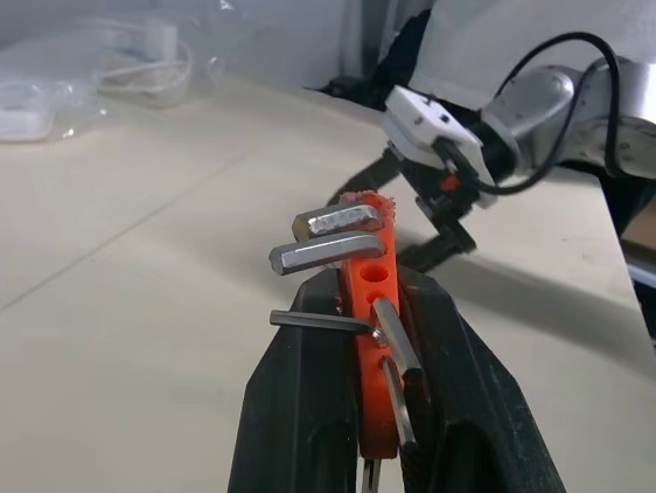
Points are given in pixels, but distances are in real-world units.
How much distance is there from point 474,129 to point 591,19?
374mm

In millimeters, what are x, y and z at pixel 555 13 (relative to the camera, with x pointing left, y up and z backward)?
(-275, 283, -556)

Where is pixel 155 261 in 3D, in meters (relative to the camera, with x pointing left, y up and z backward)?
(0.118, -0.010, -0.313)

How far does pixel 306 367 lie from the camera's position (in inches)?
2.50

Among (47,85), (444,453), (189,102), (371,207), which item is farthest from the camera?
(189,102)

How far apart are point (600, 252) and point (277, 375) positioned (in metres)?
0.479

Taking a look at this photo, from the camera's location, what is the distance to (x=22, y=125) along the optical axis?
15.80 inches

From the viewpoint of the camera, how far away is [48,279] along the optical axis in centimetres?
27.8

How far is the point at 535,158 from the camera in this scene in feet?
1.010

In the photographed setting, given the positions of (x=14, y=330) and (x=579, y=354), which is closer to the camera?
(x=14, y=330)

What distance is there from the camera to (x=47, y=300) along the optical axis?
26.4 centimetres

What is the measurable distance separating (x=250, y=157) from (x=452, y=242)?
0.827ft

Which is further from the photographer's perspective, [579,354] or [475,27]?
[475,27]

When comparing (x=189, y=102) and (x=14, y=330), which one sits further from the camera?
(x=189, y=102)

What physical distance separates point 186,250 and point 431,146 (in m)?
0.183

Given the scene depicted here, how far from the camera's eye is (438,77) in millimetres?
656

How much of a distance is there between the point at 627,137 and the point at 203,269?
28.5cm

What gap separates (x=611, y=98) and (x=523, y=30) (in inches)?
13.82

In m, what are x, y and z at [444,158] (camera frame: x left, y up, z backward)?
(-0.069, 0.052, -0.275)

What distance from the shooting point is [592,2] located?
0.535m

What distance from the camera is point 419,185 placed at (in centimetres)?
30.2

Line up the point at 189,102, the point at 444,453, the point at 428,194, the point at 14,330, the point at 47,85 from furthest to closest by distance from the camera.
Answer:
the point at 189,102 → the point at 47,85 → the point at 428,194 → the point at 14,330 → the point at 444,453

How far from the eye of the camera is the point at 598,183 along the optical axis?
62.0 centimetres
